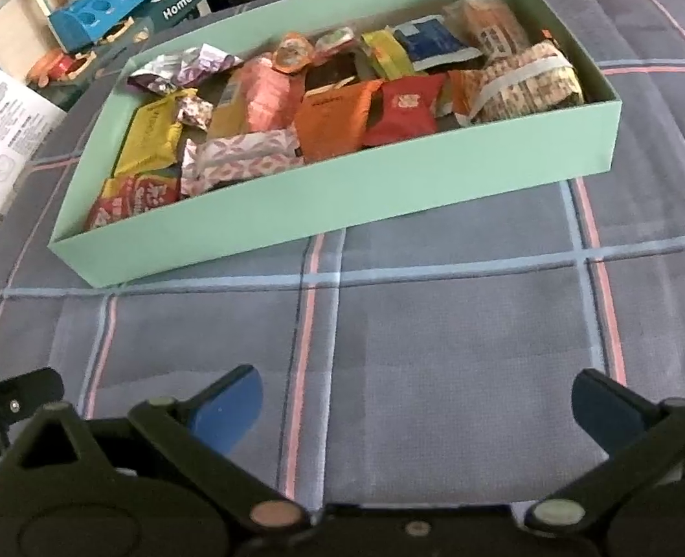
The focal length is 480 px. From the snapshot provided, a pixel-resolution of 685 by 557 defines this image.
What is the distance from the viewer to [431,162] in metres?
0.257

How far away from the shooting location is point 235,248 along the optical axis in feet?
1.018

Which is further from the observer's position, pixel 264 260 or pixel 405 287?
pixel 264 260

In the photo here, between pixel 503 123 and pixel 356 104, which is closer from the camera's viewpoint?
pixel 503 123

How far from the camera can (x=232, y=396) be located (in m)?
0.112

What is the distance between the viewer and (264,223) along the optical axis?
0.958 ft

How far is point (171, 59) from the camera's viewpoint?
0.391 m

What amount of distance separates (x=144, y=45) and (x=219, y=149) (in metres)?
0.410

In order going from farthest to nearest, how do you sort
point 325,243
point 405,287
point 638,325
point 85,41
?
point 85,41
point 325,243
point 405,287
point 638,325

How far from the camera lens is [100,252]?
11.92 inches

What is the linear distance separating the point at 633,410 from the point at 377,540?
63mm

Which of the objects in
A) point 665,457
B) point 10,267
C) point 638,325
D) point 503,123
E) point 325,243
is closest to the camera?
point 665,457

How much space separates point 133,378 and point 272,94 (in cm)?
23.9

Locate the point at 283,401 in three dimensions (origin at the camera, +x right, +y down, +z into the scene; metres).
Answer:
(-0.033, 0.066, 0.253)

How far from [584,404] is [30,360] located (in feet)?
1.255

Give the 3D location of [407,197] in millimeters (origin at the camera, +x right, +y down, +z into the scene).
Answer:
(38, -48, 281)

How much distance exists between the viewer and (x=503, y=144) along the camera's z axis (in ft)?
0.813

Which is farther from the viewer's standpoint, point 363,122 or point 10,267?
point 10,267

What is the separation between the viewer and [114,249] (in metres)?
0.302

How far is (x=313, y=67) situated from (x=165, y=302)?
22.9 centimetres

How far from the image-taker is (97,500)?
57 millimetres

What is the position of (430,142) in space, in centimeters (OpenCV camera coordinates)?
(4.6, -7.2, 24.5)

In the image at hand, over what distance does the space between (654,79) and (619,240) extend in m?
0.166
